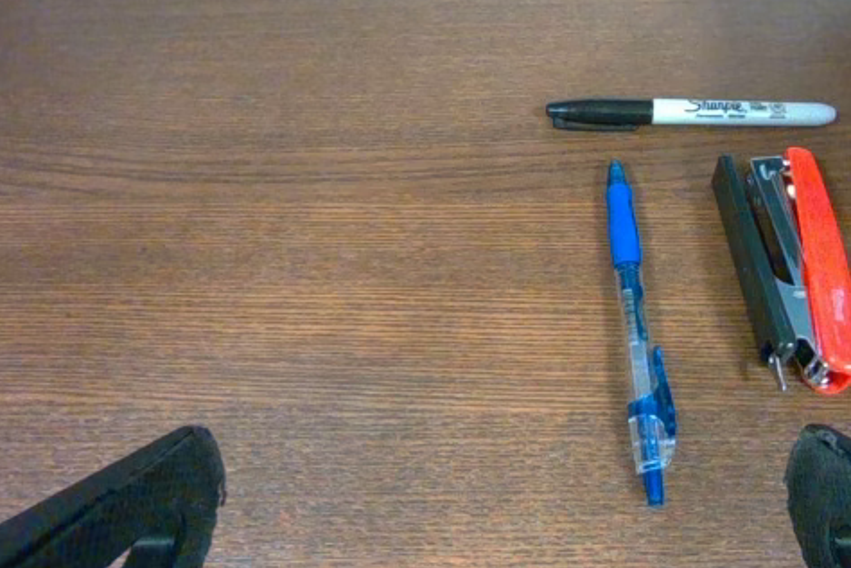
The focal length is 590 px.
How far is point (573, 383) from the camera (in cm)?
21.5
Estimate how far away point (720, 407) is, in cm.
20.8
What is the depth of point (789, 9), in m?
0.333
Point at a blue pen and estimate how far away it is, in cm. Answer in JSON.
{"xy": [650, 399], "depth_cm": 20.1}
